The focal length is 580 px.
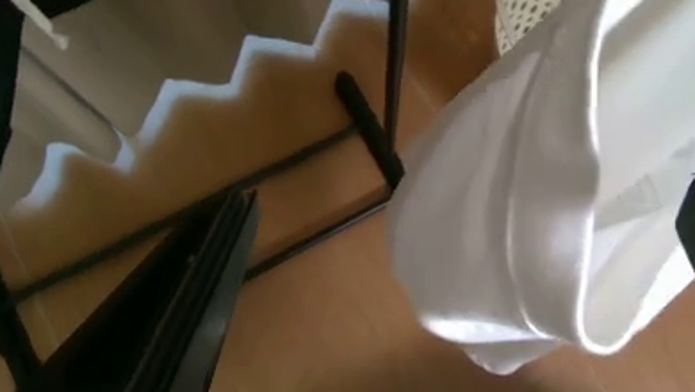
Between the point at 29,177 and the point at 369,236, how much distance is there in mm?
639

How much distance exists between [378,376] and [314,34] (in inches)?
26.53

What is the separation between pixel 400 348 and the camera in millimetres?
1036

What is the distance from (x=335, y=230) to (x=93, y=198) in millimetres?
456

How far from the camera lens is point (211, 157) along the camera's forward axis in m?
1.158

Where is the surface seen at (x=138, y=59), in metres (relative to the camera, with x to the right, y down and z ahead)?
(-0.353, -0.233, 1.059)

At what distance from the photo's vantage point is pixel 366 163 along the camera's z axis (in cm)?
113.9

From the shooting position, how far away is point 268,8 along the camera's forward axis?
3.561ft

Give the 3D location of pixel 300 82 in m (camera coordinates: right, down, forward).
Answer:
(-0.089, -0.227, 1.199)

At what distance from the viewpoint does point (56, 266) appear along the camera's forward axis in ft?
3.634

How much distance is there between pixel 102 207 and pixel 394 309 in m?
0.576

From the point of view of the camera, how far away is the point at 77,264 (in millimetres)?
1096

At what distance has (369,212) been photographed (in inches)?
43.37

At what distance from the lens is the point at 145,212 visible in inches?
44.54

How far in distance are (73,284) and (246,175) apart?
1.178 feet

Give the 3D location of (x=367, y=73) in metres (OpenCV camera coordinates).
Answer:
(0.047, -0.249, 1.201)

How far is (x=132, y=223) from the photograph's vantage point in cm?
112.5

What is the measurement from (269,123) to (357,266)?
333 mm
